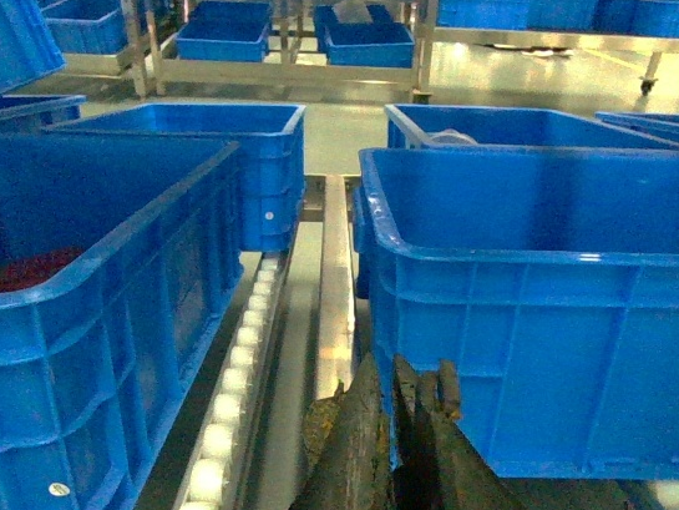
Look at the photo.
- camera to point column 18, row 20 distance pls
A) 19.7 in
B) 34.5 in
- B)
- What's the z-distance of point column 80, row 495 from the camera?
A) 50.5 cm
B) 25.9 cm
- B)
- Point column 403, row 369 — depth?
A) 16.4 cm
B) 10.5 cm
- B)
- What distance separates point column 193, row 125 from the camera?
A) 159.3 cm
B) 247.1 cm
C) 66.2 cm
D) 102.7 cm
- D)
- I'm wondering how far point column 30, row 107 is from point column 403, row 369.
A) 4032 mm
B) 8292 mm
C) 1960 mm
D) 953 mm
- D)
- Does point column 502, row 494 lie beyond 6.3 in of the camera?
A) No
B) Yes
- A)
